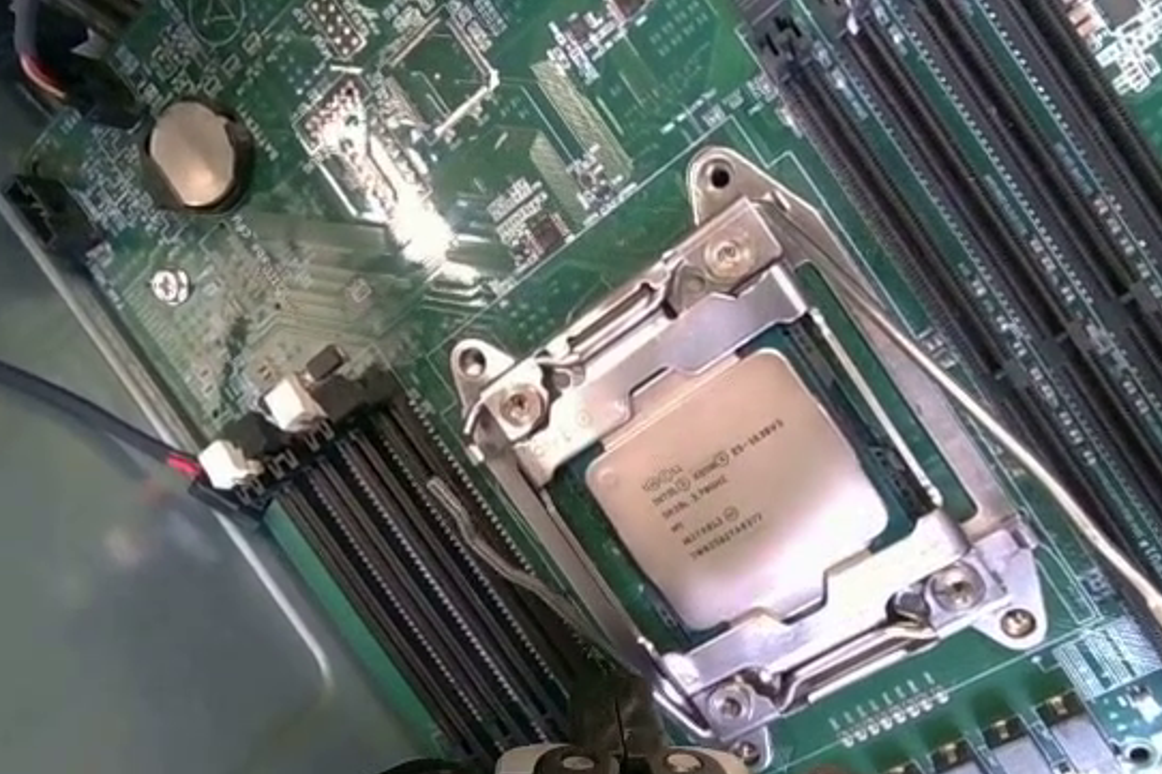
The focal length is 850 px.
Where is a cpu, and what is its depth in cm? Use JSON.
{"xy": [751, 487], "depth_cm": 14.9}
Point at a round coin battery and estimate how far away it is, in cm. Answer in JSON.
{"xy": [198, 155], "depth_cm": 16.7}
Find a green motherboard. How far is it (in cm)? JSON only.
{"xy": [502, 108], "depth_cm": 15.4}
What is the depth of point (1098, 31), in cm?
12.7
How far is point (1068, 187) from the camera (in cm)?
12.9
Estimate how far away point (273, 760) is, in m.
0.159
